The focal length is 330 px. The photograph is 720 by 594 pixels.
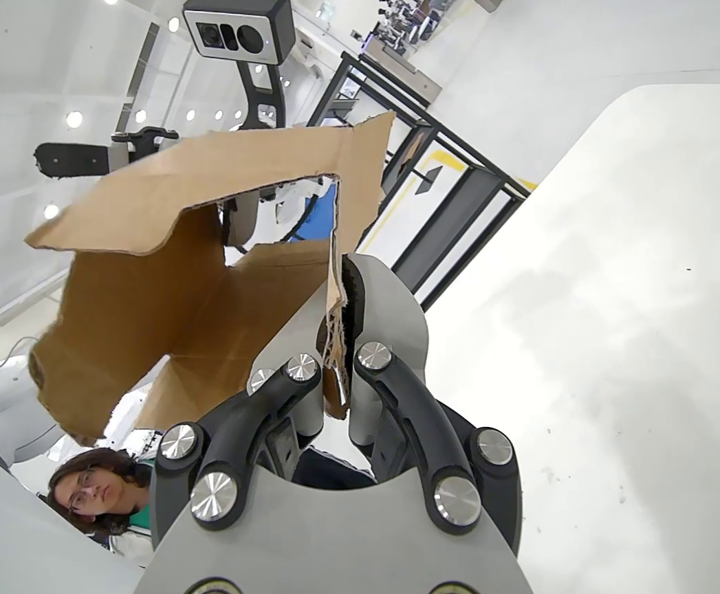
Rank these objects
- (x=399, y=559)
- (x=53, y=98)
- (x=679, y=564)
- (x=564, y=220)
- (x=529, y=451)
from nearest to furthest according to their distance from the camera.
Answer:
1. (x=399, y=559)
2. (x=679, y=564)
3. (x=529, y=451)
4. (x=564, y=220)
5. (x=53, y=98)

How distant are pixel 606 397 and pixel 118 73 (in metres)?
5.276

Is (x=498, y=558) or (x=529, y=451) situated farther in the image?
(x=529, y=451)

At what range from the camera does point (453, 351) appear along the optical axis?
0.535 metres

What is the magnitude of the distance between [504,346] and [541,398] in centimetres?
9.4

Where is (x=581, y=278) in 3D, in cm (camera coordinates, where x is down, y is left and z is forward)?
(-2.0, -25.3, 37.8)

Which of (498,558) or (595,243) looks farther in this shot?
(595,243)

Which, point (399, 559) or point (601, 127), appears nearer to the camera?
point (399, 559)

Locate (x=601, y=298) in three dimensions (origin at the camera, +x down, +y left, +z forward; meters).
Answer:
(0.003, -0.253, 0.347)

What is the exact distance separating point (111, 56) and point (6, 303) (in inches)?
128.69

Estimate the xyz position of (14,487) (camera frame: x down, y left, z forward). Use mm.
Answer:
(194, 349, 316)

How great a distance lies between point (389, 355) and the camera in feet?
0.295

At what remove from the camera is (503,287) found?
0.496 meters

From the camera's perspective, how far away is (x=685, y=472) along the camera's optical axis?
22.7cm

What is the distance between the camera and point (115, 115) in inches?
151.95

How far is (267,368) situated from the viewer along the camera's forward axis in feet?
0.305

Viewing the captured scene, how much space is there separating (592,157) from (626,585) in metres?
0.463

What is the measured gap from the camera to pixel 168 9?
3.632m

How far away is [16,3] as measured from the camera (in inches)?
90.78

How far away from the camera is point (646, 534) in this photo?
0.761 feet

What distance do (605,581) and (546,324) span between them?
0.781 feet

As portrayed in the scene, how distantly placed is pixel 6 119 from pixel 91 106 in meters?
0.912

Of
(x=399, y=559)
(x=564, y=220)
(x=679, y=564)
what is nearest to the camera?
(x=399, y=559)
